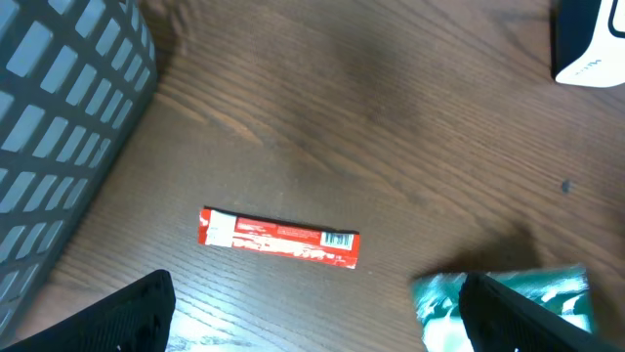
<question>Whats the length of the thin red foil packet at (313,243)
Give it in mm. Use a full sentence.</question>
<answer>In the real world, the longest dimension of the thin red foil packet at (313,243) is about 160 millimetres.</answer>
<question>More than 59 millimetres wide: is that true of the thin red foil packet at (313,243)? Write 1 for yes and 0 for no.</question>
<answer>0</answer>
<question>Which would the camera see as farther away: the grey plastic lattice basket at (79,67) or the pale green packet at (439,313)? Use a full sentence.</question>
<answer>From the camera's viewpoint, the farther of the grey plastic lattice basket at (79,67) and the pale green packet at (439,313) is the pale green packet.</answer>
